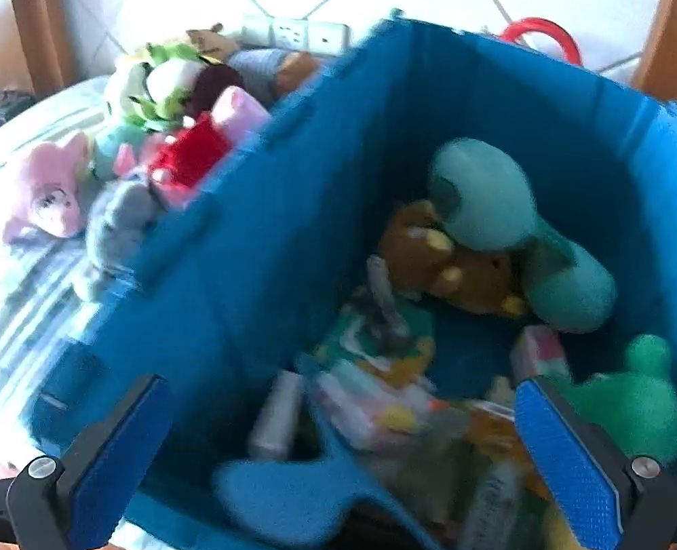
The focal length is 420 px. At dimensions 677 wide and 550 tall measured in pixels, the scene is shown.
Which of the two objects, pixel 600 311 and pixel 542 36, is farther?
pixel 542 36

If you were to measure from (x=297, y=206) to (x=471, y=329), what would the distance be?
305 mm

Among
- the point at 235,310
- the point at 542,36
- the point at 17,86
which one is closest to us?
the point at 235,310

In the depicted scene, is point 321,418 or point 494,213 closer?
point 321,418

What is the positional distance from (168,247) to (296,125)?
0.132 m

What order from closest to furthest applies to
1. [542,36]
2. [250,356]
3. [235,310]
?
[235,310]
[250,356]
[542,36]

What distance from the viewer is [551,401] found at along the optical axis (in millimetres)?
92

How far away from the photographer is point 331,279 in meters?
0.427

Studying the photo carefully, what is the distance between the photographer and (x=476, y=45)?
0.458 metres

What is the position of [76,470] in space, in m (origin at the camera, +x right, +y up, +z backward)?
(-0.053, -0.041, -0.067)

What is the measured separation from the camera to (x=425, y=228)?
0.457 m

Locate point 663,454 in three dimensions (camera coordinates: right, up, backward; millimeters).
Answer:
(225, -129, -207)

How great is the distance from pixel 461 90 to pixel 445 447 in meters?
0.442

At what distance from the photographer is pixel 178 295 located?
0.636 ft

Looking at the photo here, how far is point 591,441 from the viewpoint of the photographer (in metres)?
0.075

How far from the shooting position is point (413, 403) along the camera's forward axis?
0.388m

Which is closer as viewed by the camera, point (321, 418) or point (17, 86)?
point (321, 418)

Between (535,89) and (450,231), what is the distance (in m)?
0.249

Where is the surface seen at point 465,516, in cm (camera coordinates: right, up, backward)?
(10.3, -20.2, -29.5)

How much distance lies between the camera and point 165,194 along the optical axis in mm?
582

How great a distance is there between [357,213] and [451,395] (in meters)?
0.229

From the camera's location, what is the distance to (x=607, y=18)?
1.865ft

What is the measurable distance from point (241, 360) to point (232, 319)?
4.0 centimetres
